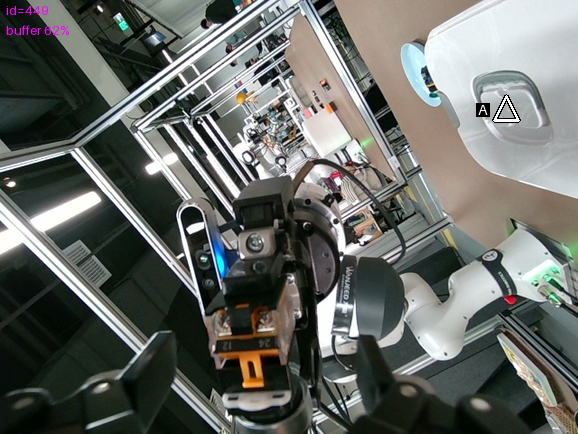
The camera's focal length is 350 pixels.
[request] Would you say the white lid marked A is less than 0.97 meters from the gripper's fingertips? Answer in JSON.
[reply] {"answer": true}
